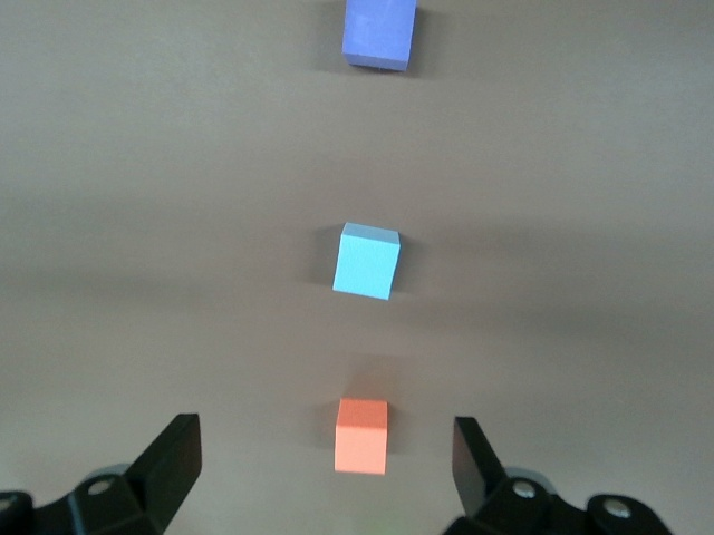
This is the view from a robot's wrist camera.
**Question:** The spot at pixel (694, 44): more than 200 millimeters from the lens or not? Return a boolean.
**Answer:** True

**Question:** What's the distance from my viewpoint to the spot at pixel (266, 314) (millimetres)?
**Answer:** About 525 millimeters

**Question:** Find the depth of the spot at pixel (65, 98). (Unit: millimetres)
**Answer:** About 461 millimeters

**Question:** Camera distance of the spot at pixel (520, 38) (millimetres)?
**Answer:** About 425 millimeters

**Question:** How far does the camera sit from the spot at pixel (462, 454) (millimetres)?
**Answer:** About 137 millimeters

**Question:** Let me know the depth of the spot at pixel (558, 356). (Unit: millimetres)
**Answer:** About 523 millimeters

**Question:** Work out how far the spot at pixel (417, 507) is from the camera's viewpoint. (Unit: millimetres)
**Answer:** About 600 millimeters

